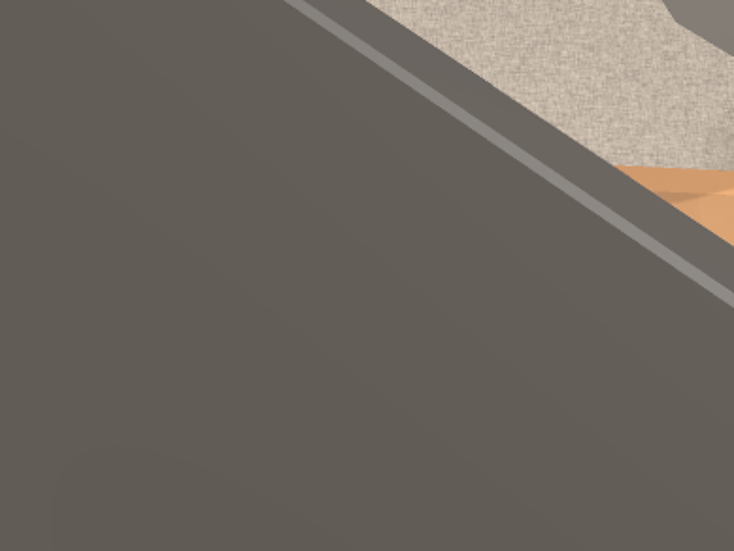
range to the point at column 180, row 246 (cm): 30.2
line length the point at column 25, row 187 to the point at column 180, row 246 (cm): 4.0
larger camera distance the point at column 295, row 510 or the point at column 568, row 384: point at column 295, row 510
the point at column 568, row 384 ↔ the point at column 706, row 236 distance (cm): 3.4
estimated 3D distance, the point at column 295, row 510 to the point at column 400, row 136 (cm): 9.7
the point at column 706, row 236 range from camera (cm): 22.7
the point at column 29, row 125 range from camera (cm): 31.5
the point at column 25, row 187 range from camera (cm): 32.8
